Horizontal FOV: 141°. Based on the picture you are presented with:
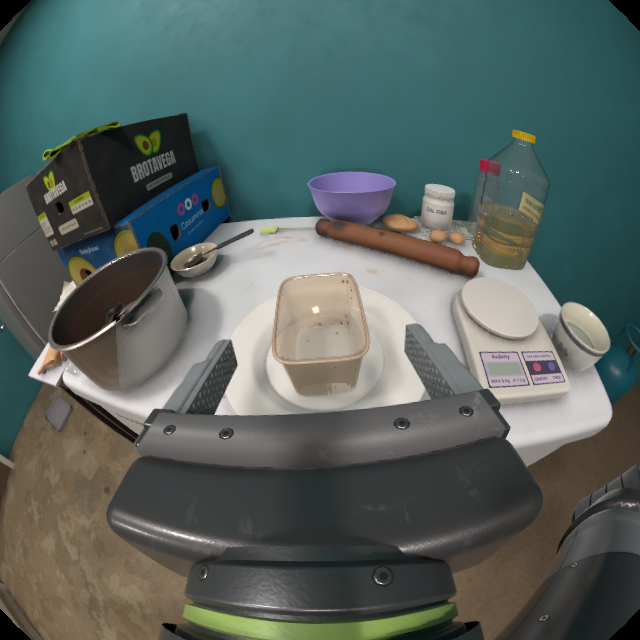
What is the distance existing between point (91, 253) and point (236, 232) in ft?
1.319

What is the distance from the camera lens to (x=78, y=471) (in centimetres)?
86.1

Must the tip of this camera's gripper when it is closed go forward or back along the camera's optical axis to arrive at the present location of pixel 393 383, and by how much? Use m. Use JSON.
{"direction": "forward", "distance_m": 0.122}

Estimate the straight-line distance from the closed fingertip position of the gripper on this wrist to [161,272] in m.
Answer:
0.287

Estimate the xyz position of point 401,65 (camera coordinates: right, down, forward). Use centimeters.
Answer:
(21.5, -67.2, 42.5)

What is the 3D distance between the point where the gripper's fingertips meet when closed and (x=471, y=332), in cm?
26.2

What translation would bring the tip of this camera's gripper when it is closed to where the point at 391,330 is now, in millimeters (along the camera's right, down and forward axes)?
(98, -2, 181)

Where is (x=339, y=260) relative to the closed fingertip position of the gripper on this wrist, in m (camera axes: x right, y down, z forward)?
(0.040, -0.137, 0.353)

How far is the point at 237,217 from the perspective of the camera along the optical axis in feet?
2.717

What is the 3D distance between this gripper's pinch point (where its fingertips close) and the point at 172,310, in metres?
0.300

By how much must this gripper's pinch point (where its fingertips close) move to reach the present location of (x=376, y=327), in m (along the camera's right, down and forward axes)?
(0.080, -0.006, 0.197)

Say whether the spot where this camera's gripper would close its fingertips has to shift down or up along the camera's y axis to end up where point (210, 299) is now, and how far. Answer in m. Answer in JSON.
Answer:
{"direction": "up", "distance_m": 0.055}

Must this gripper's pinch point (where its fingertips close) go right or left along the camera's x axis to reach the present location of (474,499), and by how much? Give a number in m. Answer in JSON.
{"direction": "right", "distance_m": 0.034}

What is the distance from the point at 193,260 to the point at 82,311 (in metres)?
0.280

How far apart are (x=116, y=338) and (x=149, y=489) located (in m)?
0.312

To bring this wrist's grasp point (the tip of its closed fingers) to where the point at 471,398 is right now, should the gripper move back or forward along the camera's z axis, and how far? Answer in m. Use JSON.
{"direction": "back", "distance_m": 0.093}

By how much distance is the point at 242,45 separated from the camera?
0.407 m

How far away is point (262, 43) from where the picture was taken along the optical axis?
1.333 feet

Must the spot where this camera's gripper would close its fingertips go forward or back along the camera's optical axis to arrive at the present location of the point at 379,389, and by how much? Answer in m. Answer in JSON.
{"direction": "forward", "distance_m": 0.125}

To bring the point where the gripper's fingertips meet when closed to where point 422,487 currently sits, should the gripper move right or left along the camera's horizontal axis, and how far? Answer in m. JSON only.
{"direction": "right", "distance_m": 0.023}
